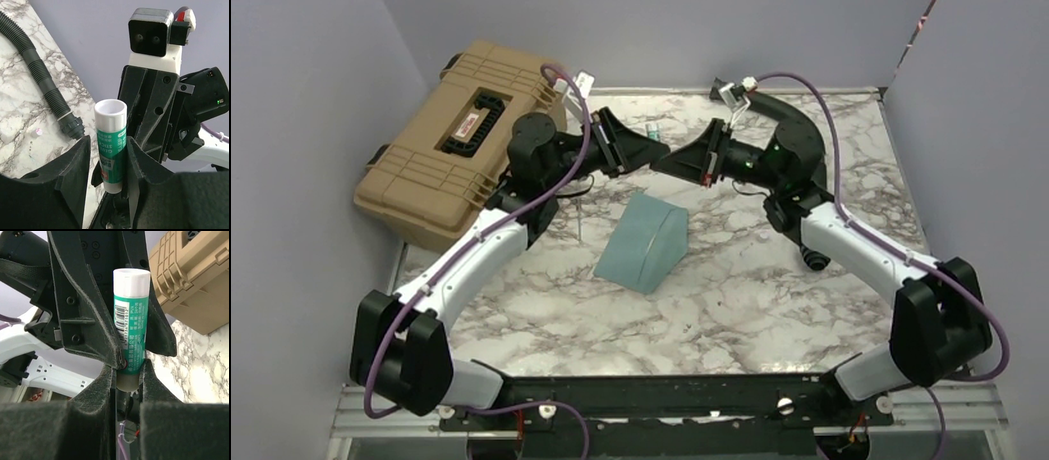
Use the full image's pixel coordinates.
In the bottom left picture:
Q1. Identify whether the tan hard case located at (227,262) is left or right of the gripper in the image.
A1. right

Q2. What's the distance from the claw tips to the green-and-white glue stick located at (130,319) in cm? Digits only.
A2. 4.4

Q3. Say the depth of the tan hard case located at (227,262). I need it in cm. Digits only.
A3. 37.8

